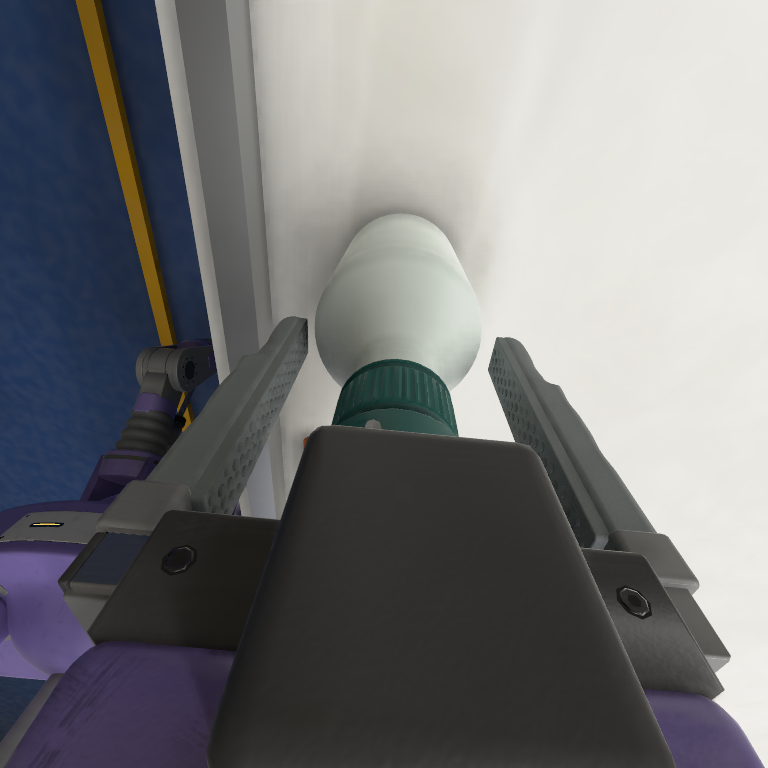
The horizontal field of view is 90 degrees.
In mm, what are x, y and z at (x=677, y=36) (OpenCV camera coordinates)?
(129, -153, 167)

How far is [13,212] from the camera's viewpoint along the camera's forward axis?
1.073 metres

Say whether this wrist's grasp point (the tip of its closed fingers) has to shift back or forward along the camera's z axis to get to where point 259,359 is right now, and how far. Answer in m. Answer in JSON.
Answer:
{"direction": "back", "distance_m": 0.041}

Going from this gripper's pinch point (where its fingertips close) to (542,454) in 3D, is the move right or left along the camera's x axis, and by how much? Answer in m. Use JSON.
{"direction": "right", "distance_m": 0.038}

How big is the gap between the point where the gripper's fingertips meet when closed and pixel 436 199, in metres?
0.093

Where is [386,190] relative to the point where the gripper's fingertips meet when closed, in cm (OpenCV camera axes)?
(-0.6, -8.7, 3.6)

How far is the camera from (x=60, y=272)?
1159 millimetres

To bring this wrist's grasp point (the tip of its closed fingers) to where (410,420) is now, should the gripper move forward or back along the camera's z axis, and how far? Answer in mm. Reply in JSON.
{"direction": "back", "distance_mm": 93}

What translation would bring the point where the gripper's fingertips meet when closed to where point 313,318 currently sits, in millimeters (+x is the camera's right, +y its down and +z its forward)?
(-53, -25, 77)

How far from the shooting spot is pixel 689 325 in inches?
9.29

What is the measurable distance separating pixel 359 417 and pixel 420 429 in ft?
0.043

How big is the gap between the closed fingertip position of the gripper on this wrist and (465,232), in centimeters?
9.1

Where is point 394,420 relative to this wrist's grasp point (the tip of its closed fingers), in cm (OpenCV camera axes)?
(-0.5, 2.5, -9.3)

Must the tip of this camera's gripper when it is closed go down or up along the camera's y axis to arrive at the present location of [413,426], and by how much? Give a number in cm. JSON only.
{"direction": "down", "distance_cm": 2.6}

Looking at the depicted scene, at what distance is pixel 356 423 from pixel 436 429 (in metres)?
0.016

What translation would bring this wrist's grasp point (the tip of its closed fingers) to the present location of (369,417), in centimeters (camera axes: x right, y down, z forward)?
(-1.0, 2.4, -9.1)

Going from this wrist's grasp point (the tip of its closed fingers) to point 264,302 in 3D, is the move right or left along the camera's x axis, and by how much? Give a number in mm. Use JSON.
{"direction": "left", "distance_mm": 79}

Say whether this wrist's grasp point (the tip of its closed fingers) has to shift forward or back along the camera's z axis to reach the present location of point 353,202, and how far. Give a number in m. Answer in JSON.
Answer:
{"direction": "forward", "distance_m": 0.040}

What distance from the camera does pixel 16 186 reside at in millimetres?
1037
